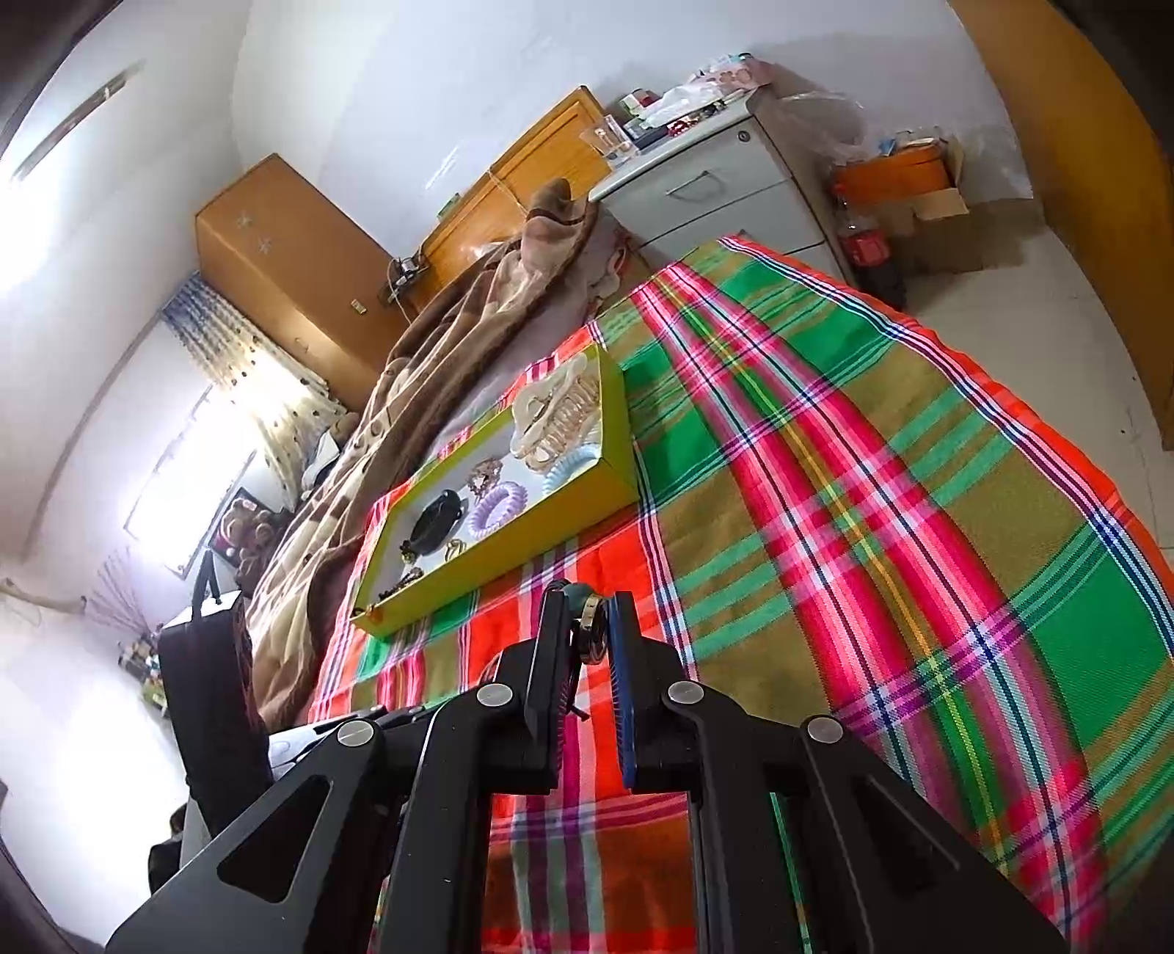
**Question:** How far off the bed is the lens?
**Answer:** It's 148 millimetres up.

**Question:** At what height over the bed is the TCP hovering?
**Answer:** The tips are 58 millimetres up.

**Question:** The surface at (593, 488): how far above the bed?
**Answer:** It's 21 millimetres up.

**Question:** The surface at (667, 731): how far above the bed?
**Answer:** It's 78 millimetres up.

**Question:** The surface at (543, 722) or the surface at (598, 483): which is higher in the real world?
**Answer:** It's the surface at (543, 722).

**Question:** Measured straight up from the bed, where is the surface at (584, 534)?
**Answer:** Its height is 0 millimetres.

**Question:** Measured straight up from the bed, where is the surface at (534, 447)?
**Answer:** It's 27 millimetres up.

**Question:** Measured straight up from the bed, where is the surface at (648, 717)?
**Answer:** It's 80 millimetres up.

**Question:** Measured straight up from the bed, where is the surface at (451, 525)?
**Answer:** Its height is 0 millimetres.

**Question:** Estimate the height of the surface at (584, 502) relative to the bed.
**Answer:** It's 17 millimetres up.

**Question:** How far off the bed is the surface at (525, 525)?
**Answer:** Its height is 25 millimetres.

